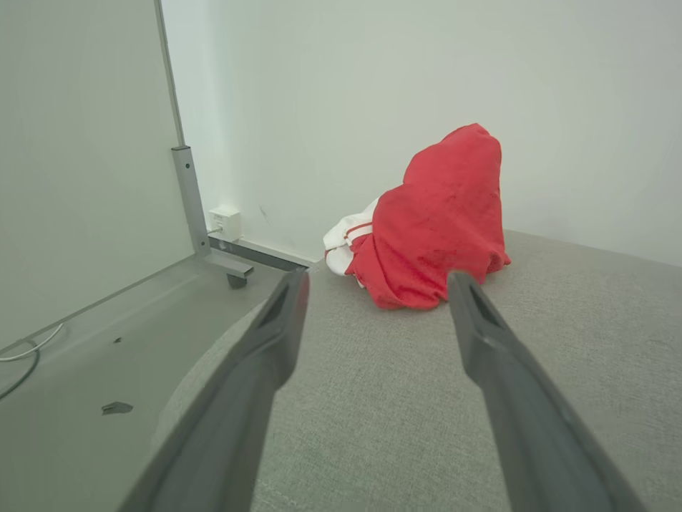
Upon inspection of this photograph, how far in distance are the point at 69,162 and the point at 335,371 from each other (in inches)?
29.19

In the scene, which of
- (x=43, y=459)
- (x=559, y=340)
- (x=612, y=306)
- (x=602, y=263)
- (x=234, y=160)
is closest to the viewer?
(x=559, y=340)

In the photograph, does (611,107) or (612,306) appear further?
(611,107)

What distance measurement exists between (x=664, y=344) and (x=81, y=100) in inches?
39.05

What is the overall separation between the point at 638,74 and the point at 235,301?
0.990 metres

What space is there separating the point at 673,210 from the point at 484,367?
73.6 centimetres

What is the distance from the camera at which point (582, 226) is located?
636 mm

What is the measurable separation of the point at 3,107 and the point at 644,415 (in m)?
0.966

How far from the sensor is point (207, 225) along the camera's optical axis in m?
1.096

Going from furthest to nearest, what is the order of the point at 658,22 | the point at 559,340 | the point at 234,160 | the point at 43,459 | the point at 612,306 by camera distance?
the point at 234,160 → the point at 43,459 → the point at 658,22 → the point at 612,306 → the point at 559,340

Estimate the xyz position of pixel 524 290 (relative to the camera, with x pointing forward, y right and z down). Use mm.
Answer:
(359, 199, 37)

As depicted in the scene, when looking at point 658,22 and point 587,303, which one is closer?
point 587,303

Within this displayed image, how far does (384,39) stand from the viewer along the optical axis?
0.707 m

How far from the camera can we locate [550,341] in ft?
0.952

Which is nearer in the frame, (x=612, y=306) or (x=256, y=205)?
(x=612, y=306)

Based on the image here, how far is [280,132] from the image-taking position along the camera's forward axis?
35.91 inches

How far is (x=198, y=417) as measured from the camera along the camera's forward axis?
0.206 ft

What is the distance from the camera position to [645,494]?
0.184 m

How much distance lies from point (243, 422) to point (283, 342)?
22mm

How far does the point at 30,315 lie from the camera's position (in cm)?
70.3

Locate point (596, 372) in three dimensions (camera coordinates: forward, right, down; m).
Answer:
(0.258, 0.207, 0.094)

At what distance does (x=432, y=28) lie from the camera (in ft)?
2.155

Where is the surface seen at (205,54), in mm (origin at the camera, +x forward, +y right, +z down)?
(930, -351, -525)
